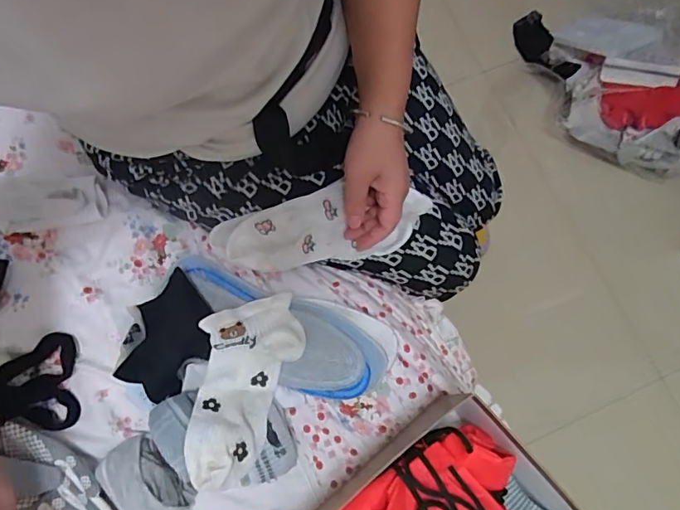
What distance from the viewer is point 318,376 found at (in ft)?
1.65

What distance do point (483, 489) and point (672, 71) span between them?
42.44 inches

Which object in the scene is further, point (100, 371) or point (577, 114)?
point (577, 114)

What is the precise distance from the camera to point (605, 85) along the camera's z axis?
45.10 inches

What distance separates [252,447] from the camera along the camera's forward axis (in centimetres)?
46.0

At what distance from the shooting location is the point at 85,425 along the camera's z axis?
48.6 cm

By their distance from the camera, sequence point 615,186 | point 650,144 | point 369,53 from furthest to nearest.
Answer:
point 615,186, point 650,144, point 369,53

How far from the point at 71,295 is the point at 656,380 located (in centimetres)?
112.1

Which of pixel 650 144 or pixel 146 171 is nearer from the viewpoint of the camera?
pixel 146 171

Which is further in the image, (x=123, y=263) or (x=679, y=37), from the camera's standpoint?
(x=679, y=37)

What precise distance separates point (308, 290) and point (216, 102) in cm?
23.9

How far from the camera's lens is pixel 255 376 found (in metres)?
0.49

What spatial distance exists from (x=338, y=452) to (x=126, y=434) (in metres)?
0.22

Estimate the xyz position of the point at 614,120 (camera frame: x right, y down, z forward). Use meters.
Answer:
(0.604, -0.296, 1.117)

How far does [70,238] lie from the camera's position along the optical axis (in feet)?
1.76

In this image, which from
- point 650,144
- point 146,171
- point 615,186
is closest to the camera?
point 146,171

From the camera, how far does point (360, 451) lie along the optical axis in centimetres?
51.0

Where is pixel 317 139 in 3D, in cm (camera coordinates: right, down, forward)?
(-2.5, -12.3, 52.4)

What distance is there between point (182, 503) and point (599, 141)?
3.533ft

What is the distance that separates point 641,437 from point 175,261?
3.601 ft

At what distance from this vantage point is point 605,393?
44.01 inches

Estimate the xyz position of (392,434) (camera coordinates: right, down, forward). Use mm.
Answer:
(55, 190, 521)

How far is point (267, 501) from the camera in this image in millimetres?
487
